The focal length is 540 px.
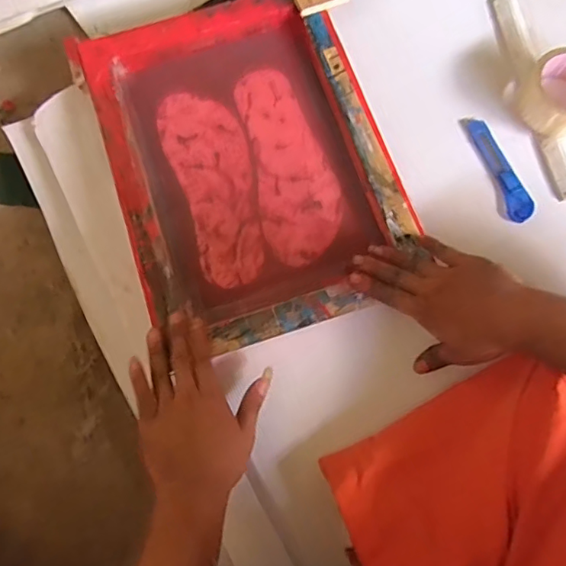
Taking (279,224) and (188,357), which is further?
(279,224)

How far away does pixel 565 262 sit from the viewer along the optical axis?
65.1cm

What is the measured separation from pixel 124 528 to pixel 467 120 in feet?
2.051

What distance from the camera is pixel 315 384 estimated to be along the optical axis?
0.633 m

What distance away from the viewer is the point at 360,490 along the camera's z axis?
533 mm

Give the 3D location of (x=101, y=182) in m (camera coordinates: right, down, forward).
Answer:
(-0.220, -0.122, 0.627)

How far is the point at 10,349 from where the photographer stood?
642 millimetres

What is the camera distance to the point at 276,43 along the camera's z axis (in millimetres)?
654

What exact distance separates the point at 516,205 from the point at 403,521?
0.367 m

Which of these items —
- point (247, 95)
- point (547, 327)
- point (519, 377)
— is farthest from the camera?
point (247, 95)

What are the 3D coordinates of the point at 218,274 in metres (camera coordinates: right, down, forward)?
(-0.075, -0.011, 0.618)

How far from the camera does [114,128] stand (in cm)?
59.6

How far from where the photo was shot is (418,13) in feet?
2.229

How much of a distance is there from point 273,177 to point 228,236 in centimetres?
9.1

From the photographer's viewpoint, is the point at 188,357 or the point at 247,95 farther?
the point at 247,95

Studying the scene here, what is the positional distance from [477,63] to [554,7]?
11.8 centimetres

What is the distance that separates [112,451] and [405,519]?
0.331 m

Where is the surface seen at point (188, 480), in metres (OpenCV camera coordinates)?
(-0.082, 0.167, 0.470)

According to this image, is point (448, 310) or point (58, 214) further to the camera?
point (58, 214)

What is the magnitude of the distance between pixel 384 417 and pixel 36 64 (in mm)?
668

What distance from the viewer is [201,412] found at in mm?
507

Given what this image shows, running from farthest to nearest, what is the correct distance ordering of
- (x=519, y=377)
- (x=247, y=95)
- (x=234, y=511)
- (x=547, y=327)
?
(x=247, y=95) → (x=234, y=511) → (x=519, y=377) → (x=547, y=327)

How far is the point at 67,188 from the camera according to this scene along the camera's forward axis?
2.084 feet
